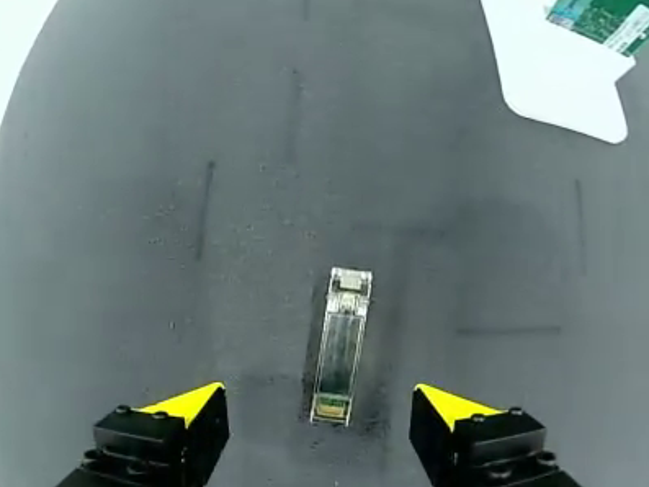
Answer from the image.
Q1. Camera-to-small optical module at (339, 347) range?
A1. The small optical module at (339, 347) sits about 11.5 cm away.

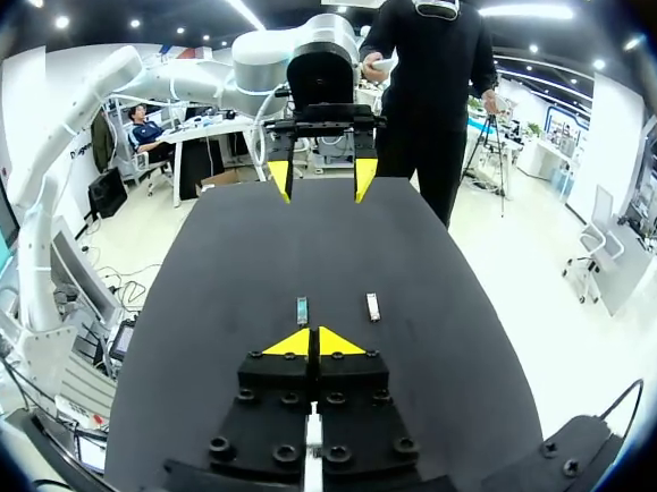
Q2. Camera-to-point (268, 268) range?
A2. Point (268, 268) sits about 45.1 cm away.

